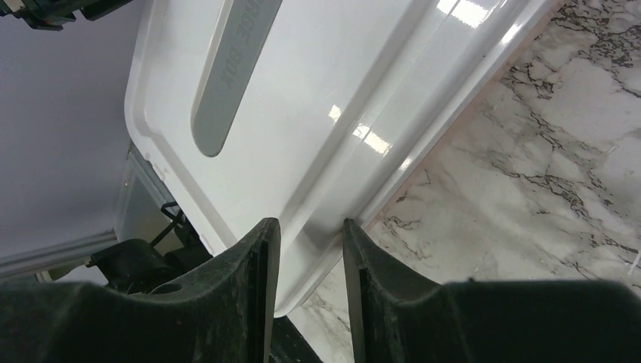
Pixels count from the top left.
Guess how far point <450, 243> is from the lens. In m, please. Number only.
0.275

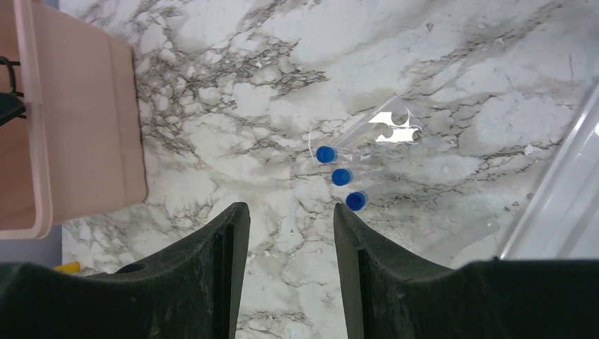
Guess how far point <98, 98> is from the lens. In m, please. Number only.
0.411

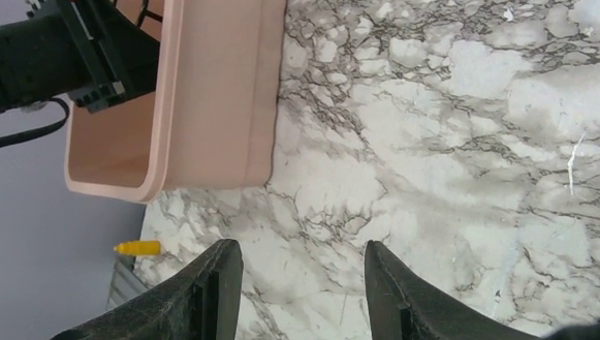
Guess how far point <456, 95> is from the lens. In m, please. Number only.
0.338

